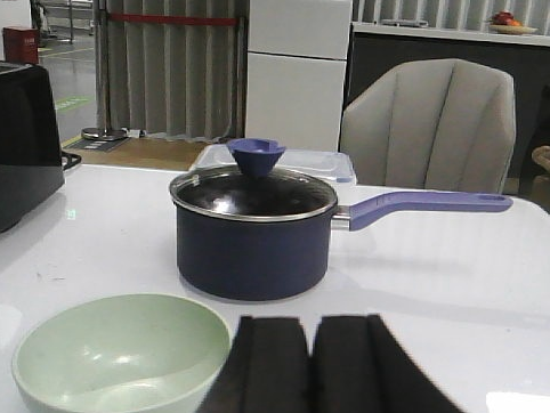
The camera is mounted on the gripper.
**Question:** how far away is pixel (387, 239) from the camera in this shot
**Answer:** around 0.720 m

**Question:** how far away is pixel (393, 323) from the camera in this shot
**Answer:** around 0.526 m

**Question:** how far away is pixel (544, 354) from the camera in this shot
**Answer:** around 0.493 m

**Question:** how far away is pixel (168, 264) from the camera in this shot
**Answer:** around 0.618 m

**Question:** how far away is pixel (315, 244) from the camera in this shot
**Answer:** around 0.554 m

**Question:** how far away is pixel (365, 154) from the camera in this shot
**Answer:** around 1.615 m

